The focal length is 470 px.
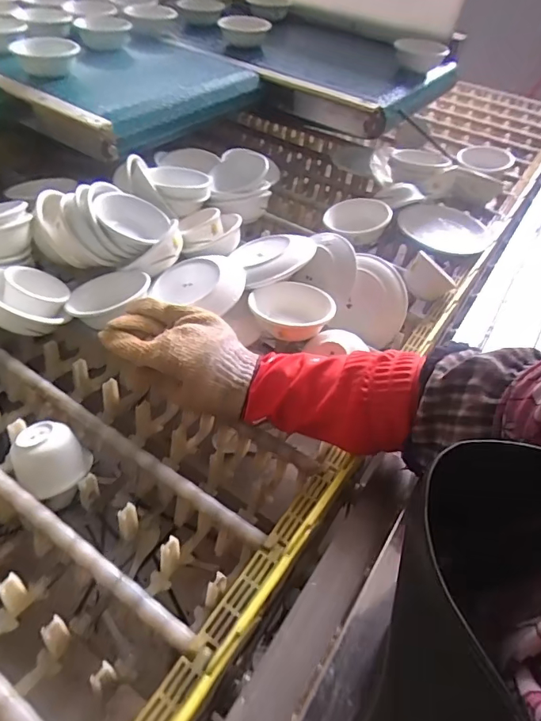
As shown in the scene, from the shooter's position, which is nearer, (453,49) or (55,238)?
(55,238)

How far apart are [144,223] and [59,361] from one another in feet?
0.805

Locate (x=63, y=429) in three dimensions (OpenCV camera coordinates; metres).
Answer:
(-0.218, 0.073, 0.495)

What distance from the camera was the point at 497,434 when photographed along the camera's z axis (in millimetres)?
337

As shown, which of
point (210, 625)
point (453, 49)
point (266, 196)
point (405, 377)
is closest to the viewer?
point (210, 625)

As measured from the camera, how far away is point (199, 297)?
60.0cm

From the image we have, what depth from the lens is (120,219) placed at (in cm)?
68.8

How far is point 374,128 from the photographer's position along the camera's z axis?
2.825 feet

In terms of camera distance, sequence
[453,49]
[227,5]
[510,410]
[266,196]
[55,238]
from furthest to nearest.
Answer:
[227,5] → [453,49] → [266,196] → [55,238] → [510,410]

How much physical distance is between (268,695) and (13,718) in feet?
0.573

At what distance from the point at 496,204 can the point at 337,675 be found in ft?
3.131

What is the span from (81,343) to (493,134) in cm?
115.1

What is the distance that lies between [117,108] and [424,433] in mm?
680

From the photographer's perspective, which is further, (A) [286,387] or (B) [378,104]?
(B) [378,104]

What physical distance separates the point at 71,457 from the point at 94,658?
33.3 cm

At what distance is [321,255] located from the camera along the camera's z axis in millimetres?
671

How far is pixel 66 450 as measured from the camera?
470 millimetres

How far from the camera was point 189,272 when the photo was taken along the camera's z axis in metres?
0.647

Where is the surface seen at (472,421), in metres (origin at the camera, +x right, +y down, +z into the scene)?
(0.151, 0.045, 0.352)

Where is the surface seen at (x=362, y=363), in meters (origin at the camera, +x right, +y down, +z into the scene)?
(0.089, 0.003, 0.453)

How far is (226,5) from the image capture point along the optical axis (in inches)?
42.22

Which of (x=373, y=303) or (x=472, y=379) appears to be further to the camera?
(x=373, y=303)

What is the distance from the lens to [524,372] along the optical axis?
343 mm
